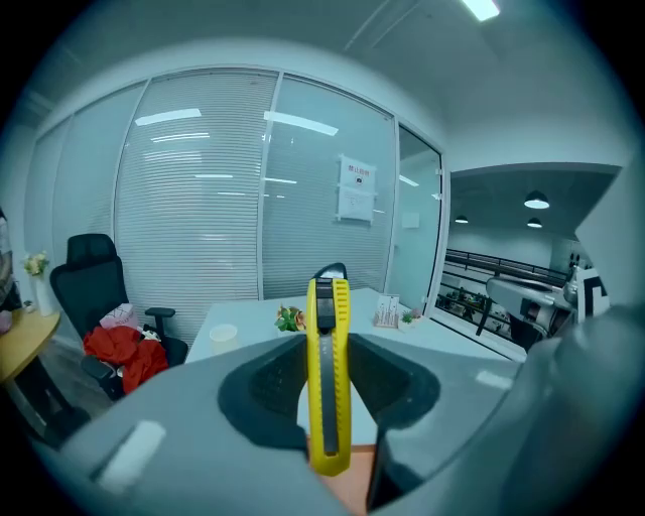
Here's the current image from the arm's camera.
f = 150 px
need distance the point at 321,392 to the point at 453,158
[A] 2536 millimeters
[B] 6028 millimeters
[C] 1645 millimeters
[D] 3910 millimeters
A

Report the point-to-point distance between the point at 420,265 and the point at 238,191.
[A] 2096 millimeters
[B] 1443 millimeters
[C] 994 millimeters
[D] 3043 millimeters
A

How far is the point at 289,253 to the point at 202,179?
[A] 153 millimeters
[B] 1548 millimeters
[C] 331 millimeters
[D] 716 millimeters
D

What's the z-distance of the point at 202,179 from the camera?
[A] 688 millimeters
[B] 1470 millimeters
A

